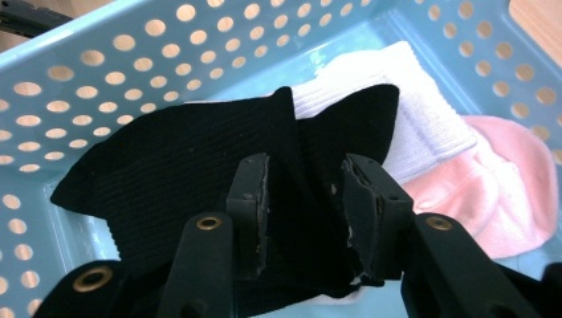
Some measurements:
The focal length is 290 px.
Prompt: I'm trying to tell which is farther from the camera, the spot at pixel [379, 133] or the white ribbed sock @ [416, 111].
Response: I'd go with the white ribbed sock @ [416, 111].

